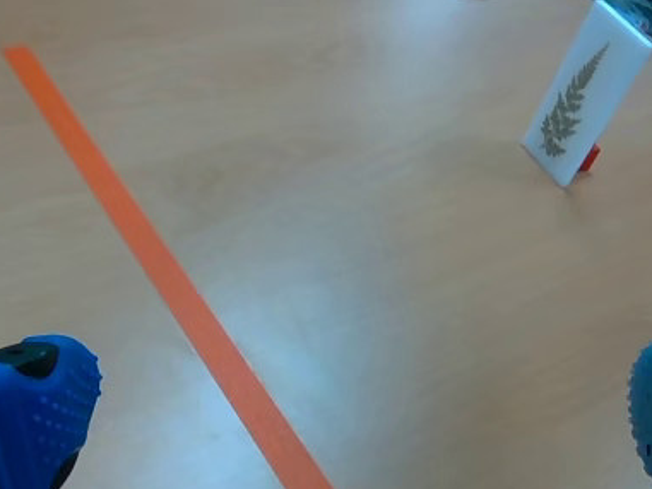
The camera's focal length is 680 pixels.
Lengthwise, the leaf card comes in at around 10 cm.
